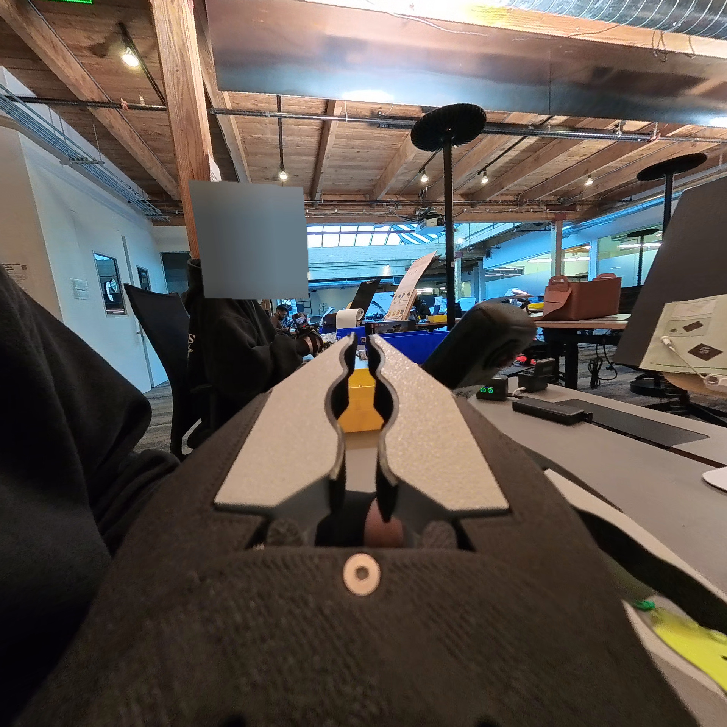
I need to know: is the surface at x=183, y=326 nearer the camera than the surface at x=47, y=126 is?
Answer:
Yes.
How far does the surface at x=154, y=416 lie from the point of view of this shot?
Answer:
Roughly 3.38m.
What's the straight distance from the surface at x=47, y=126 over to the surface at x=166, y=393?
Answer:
Roughly 3.12m.
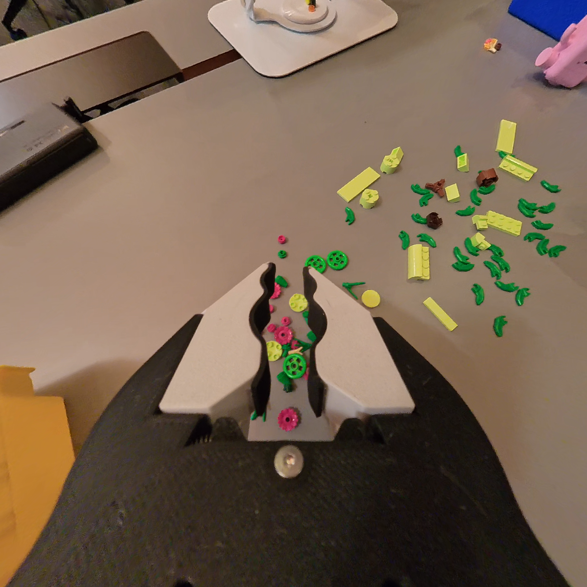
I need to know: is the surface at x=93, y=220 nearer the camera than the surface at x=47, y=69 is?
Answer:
Yes.
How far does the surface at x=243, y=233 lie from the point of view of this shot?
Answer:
Roughly 0.23m.
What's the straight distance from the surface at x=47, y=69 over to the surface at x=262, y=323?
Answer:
Roughly 0.44m.
